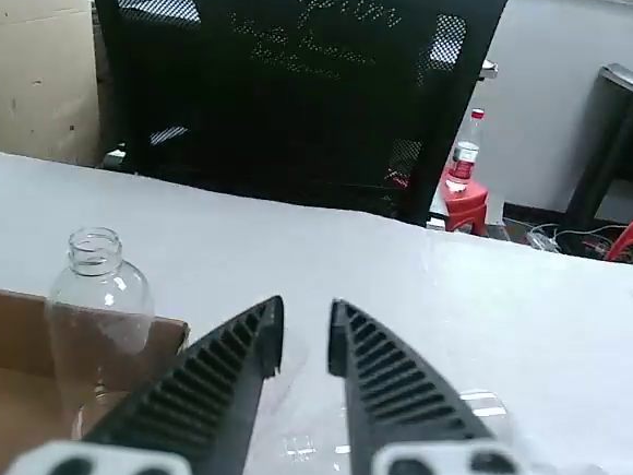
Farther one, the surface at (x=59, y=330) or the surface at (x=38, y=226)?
the surface at (x=38, y=226)

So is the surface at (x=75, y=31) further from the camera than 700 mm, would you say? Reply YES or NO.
YES

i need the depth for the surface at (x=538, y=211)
roughly 1916 mm

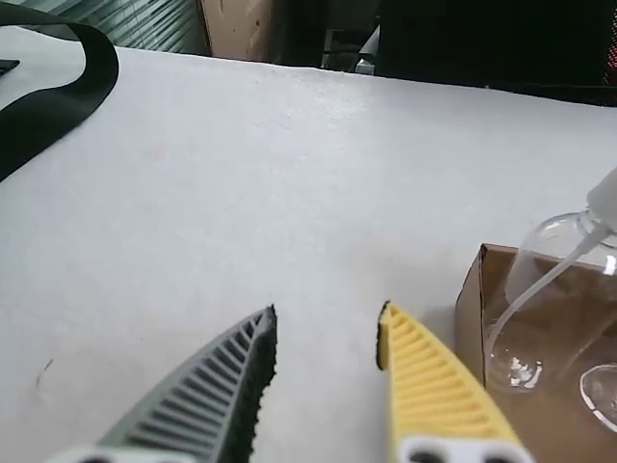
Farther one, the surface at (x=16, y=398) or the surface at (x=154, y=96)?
the surface at (x=154, y=96)

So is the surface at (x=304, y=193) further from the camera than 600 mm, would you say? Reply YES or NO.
NO

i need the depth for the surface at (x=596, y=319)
roughly 178 mm

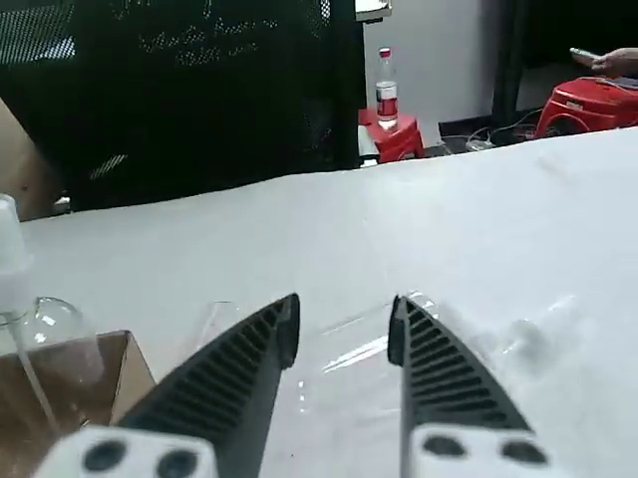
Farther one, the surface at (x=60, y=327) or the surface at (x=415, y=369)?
the surface at (x=60, y=327)

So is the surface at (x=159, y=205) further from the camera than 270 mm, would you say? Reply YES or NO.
YES

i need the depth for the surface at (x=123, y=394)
roughly 207 mm

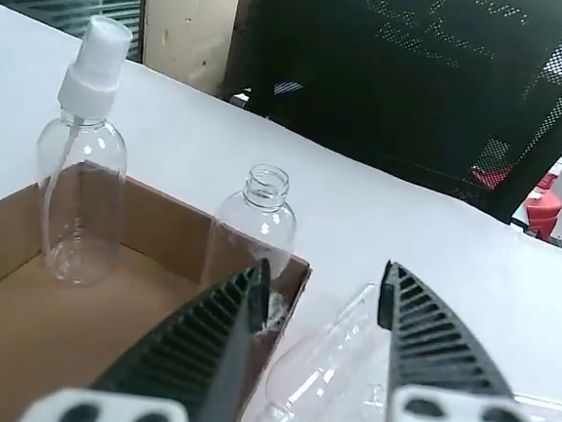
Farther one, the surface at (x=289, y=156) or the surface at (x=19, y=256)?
the surface at (x=289, y=156)

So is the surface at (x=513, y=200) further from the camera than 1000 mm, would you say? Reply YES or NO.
NO

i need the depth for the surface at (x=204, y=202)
roughly 345 mm

